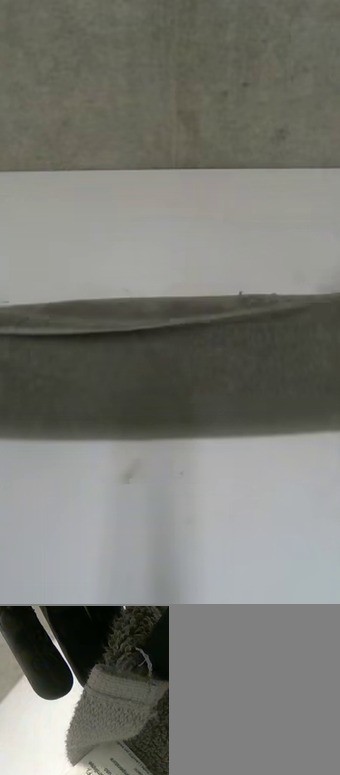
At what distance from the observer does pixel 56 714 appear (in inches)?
16.80

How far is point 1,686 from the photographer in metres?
0.635

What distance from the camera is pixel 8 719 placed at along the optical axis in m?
0.554

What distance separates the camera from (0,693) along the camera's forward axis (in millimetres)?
638

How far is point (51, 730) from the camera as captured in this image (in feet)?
1.350
